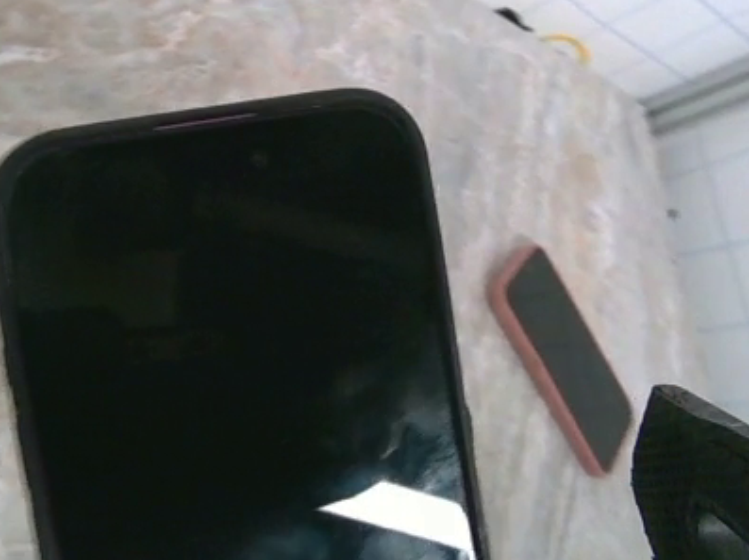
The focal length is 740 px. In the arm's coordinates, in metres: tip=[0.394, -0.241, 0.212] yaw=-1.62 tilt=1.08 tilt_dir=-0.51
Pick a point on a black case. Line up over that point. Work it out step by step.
Black case: at (234, 344)
Going straight down, the gripper lands at: (169, 446)
Error right in the image ~ 0.005 m
Error up in the image ~ 0.015 m
Image right, in the arm's axes = (cos(yaw), sin(yaw)) = (cos(-1.62), sin(-1.62)) = (-0.049, -0.999)
Image up, in the arm's axes = (-sin(yaw), cos(yaw)) = (0.999, -0.049)
Move = error right * image right + error up * image up = 0.005 * (-0.049, -0.999) + 0.015 * (0.999, -0.049) = (0.015, -0.006) m
Goal = tip + move = (0.394, -0.241) + (0.015, -0.006) = (0.409, -0.247) m
Distance to move = sqrt(0.015**2 + (-0.006)**2) = 0.016 m
Lined up before the move (within 0.02 m)? 0.016 < 0.02, so yes
